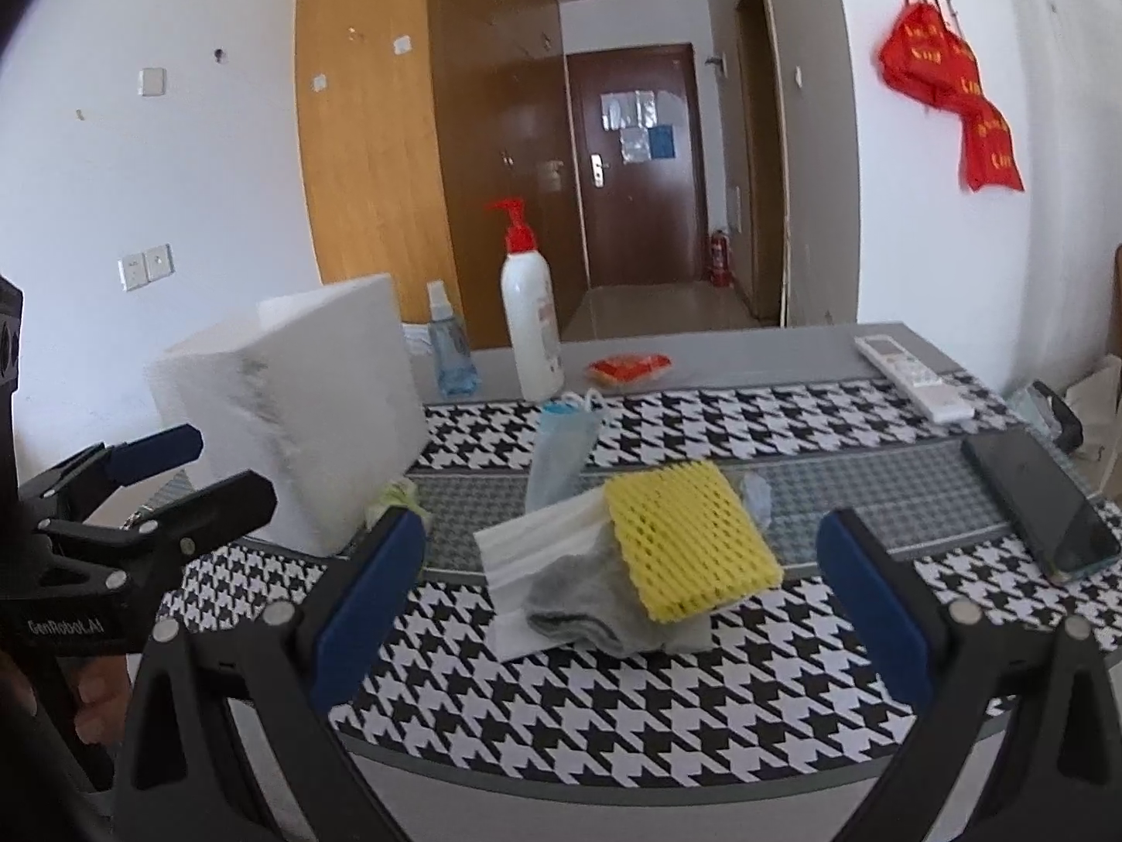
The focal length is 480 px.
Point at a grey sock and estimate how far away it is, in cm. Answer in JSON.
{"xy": [585, 604], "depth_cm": 20.8}
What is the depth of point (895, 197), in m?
1.147
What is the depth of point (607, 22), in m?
3.063
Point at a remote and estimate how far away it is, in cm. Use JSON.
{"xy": [914, 375], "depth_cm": 39.4}
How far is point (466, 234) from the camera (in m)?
1.543
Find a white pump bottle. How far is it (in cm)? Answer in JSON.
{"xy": [531, 321], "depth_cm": 43.5}
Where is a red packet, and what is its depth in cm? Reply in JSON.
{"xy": [627, 367], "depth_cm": 46.9}
